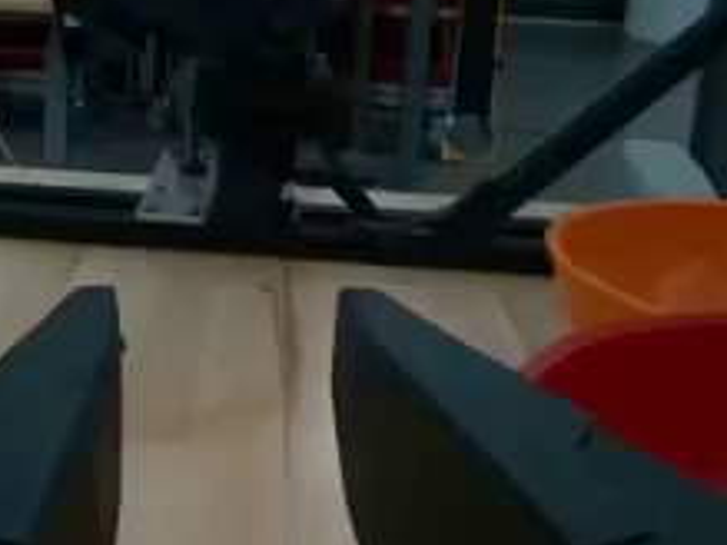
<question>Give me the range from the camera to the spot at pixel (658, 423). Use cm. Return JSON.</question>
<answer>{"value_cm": 40.8}</answer>
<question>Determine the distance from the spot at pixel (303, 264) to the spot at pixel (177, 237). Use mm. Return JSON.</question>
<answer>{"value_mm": 93}</answer>
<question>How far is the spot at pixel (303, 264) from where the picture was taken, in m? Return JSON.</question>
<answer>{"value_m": 0.771}</answer>
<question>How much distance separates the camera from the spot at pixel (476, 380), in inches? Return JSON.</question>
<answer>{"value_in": 3.5}</answer>
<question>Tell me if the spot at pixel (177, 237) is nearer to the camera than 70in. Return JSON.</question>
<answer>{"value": true}</answer>
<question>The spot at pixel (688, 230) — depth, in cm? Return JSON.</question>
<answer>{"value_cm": 62.3}</answer>
